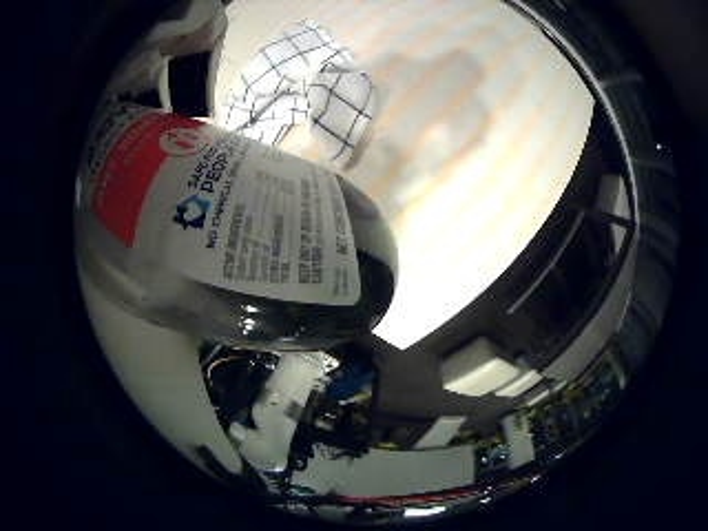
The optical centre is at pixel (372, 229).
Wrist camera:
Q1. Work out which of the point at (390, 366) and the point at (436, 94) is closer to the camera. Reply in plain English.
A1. Between the point at (390, 366) and the point at (436, 94), the one that comes first in depth is the point at (436, 94).

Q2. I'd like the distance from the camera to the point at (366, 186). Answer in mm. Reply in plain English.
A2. The point at (366, 186) appears at a camera distance of 279 mm.

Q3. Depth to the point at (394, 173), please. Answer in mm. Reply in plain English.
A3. Measured from the camera, the point at (394, 173) is 271 mm away.

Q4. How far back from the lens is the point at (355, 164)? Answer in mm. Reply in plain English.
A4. Measured from the camera, the point at (355, 164) is 274 mm away.

